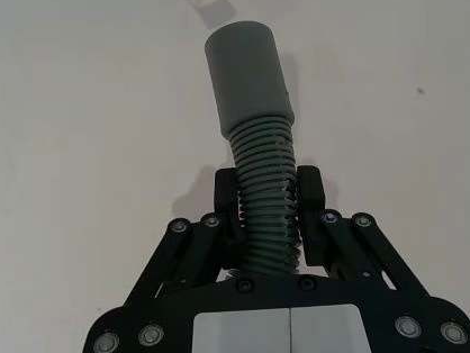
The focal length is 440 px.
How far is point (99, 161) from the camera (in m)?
0.250
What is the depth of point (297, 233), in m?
0.158
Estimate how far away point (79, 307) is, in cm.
21.7
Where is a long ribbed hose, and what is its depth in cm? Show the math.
Location: (262, 142)
Edges: (239, 197), (294, 193)
Size in the image = sqrt((294 - 239)**2 + (197 - 193)**2) = 55 px
Real size ~ 2.0 cm
Depth = focal length * real size / size in the image = 440 * 2.0 / 55 = 16.0 cm
